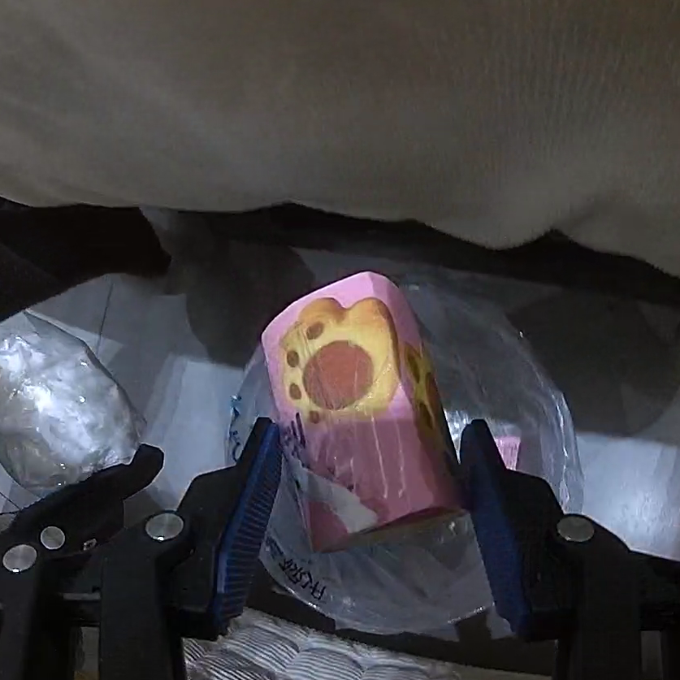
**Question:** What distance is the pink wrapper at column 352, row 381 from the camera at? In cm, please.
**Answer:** Around 10.8 cm

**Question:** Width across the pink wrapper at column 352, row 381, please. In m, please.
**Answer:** Around 0.036 m

